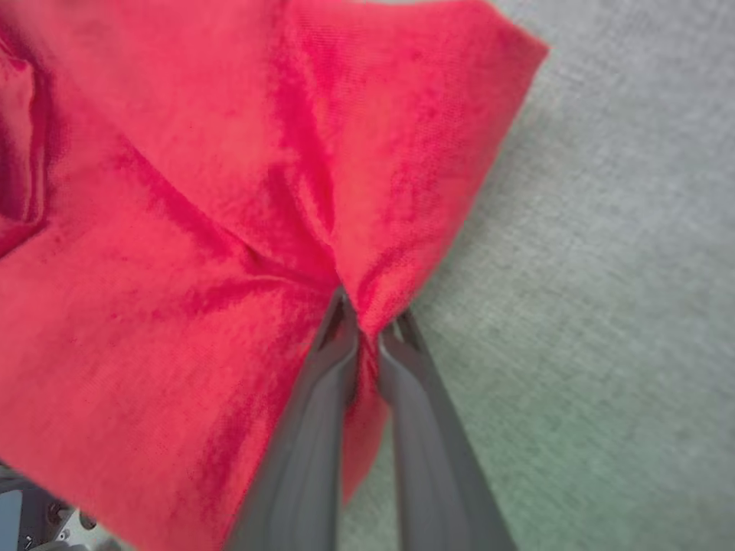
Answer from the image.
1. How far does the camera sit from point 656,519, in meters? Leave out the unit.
0.091
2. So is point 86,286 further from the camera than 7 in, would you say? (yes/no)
no
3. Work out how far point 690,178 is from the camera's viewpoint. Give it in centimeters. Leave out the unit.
10.0
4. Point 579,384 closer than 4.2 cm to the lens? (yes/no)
no
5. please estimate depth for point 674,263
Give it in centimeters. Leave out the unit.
9.8
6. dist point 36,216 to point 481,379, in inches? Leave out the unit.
6.8
